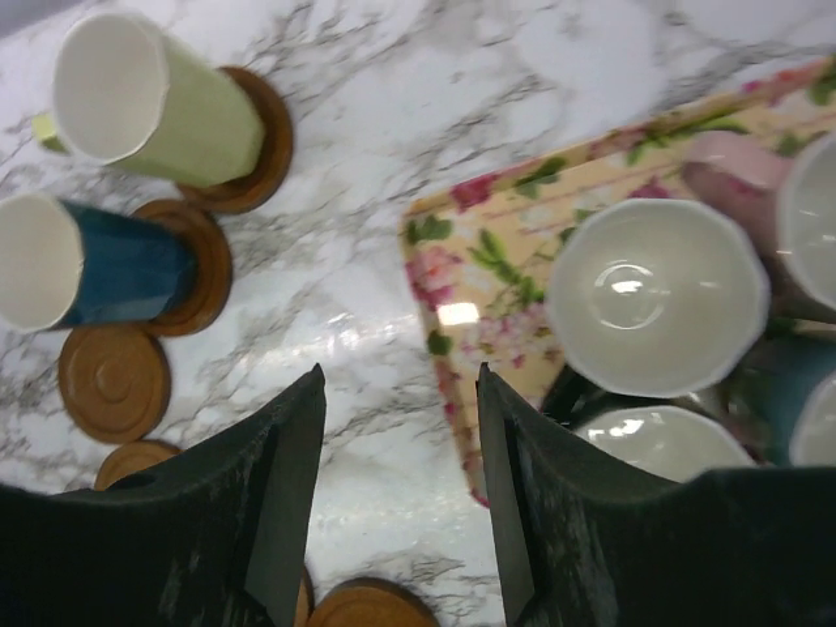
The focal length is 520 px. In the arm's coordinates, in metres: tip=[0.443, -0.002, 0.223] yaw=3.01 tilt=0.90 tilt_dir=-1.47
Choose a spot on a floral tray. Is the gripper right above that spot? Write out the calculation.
Floral tray: pixel (483, 241)
Where the gripper would land: (496, 345)
Offset right in the image ≈ -0.007 m
Offset up in the image ≈ 0.070 m
Image right, in the arm's axes = (cos(yaw), sin(yaw)) = (cos(3.01), sin(3.01)) = (-0.991, 0.131)
Image up, in the arm's axes = (-sin(yaw), cos(yaw)) = (-0.131, -0.991)
Move = offset right × image right + offset up × image up = -0.007 × (-0.991, 0.131) + 0.070 × (-0.131, -0.991) = (-0.002, -0.070) m
Target = tip + move = (0.443, -0.002) + (-0.002, -0.070) = (0.441, -0.072) m
Distance to move = √((-0.002)² + (-0.070)²) = 0.070 m
Lined up (within 0.02 m)? 0.070 ≥ 0.02, so no
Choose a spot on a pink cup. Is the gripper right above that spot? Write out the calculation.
Pink cup: pixel (781, 199)
Where the gripper would land: (496, 345)
Offset right in the image ≈ 0.128 m
Offset up in the image ≈ 0.064 m
Image right, in the arm's axes = (cos(yaw), sin(yaw)) = (cos(3.01), sin(3.01)) = (-0.991, 0.131)
Image up, in the arm's axes = (-sin(yaw), cos(yaw)) = (-0.131, -0.991)
Move = offset right × image right + offset up × image up = 0.128 × (-0.991, 0.131) + 0.064 × (-0.131, -0.991) = (-0.135, -0.047) m
Target = tip + move = (0.443, -0.002) + (-0.135, -0.047) = (0.308, -0.049) m
Distance to move = √((-0.135)² + (-0.047)²) = 0.143 m
Lined up (within 0.02 m)? 0.143 ≥ 0.02, so no
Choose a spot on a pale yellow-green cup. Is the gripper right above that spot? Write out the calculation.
Pale yellow-green cup: pixel (140, 105)
Where the gripper would land: (496, 345)
Offset right in the image ≈ -0.177 m
Offset up in the image ≈ 0.137 m
Image right, in the arm's axes = (cos(yaw), sin(yaw)) = (cos(3.01), sin(3.01)) = (-0.991, 0.131)
Image up, in the arm's axes = (-sin(yaw), cos(yaw)) = (-0.131, -0.991)
Move = offset right × image right + offset up × image up = -0.177 × (-0.991, 0.131) + 0.137 × (-0.131, -0.991) = (0.157, -0.159) m
Target = tip + move = (0.443, -0.002) + (0.157, -0.159) = (0.600, -0.161) m
Distance to move = √(0.157² + (-0.159)²) = 0.223 m
Lined up (within 0.02 m)? 0.223 ≥ 0.02, so no
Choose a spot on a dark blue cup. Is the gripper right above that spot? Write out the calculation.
Dark blue cup: pixel (80, 264)
Where the gripper would land: (496, 345)
Offset right in the image ≈ -0.219 m
Offset up in the image ≈ 0.051 m
Image right, in the arm's axes = (cos(yaw), sin(yaw)) = (cos(3.01), sin(3.01)) = (-0.991, 0.131)
Image up, in the arm's axes = (-sin(yaw), cos(yaw)) = (-0.131, -0.991)
Move = offset right × image right + offset up × image up = -0.219 × (-0.991, 0.131) + 0.051 × (-0.131, -0.991) = (0.210, -0.079) m
Target = tip + move = (0.443, -0.002) + (0.210, -0.079) = (0.653, -0.081) m
Distance to move = √(0.210² + (-0.079)²) = 0.224 m
Lined up (within 0.02 m)? 0.224 ≥ 0.02, so no
